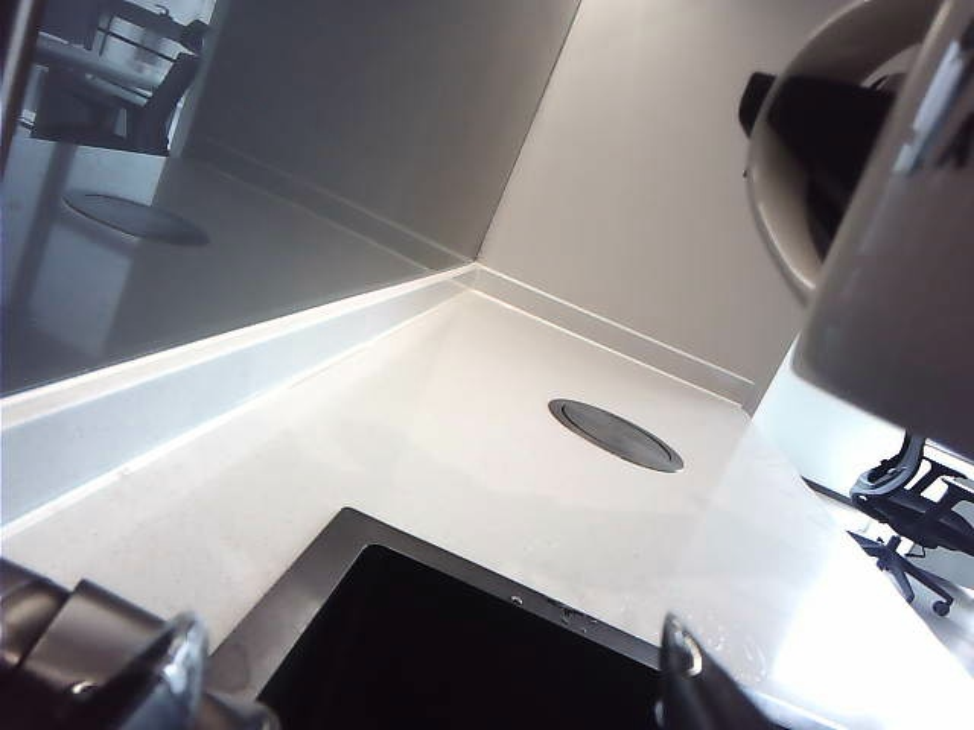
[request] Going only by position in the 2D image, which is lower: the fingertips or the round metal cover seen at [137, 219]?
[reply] The fingertips.
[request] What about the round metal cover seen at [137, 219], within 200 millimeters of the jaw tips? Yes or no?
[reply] No.
